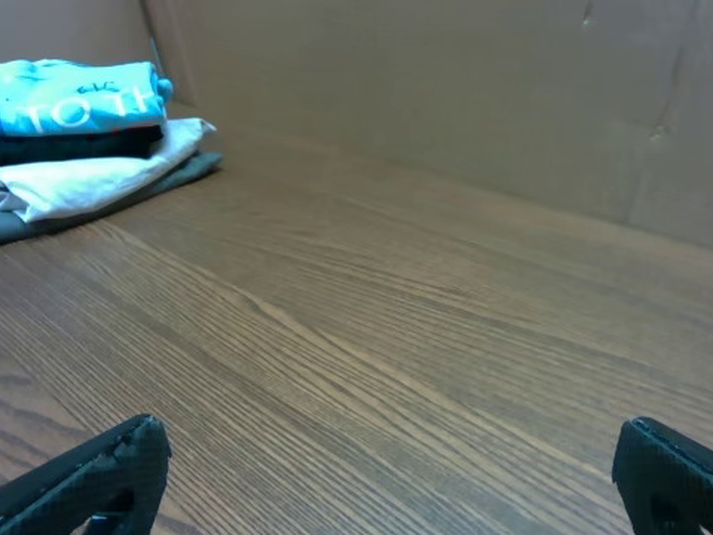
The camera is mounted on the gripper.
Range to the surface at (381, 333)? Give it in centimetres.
39.5 centimetres.

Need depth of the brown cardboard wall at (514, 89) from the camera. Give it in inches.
22.7 inches.

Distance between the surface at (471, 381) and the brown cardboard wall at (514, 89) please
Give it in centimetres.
39.4 centimetres.

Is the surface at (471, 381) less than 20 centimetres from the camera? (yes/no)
No.

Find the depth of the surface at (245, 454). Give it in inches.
11.8 inches.

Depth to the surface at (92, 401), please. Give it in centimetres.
33.6 centimetres.

